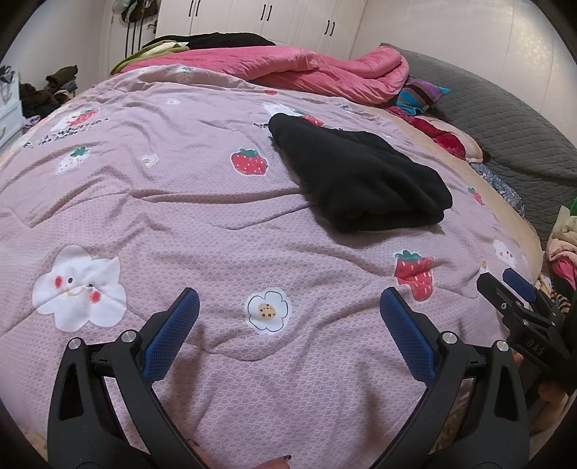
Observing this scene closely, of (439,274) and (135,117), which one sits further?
(135,117)

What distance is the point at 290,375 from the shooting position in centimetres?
11.2

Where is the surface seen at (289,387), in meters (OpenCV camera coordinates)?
(0.000, 0.092, 0.106)

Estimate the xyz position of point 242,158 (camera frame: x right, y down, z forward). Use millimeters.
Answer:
(-65, -102, 301)

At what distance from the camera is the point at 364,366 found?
12.4cm

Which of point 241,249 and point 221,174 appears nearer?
point 241,249

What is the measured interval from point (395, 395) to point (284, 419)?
0.08m

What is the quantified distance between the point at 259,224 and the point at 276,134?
7.42 inches

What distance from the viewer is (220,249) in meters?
0.17

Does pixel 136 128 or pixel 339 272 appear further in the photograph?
pixel 136 128

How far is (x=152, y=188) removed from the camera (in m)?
0.21

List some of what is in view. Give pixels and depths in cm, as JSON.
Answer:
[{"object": "pink strawberry-print quilt", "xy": [202, 217], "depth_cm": 20.3}, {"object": "black garment", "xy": [361, 177], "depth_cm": 20.7}]

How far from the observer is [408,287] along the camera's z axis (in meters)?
0.17

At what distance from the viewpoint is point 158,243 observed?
16.1 centimetres

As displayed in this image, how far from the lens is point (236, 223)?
20.8cm

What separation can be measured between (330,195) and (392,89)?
4.585ft

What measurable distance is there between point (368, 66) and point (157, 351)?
163.0 centimetres

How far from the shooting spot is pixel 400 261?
19.3 cm
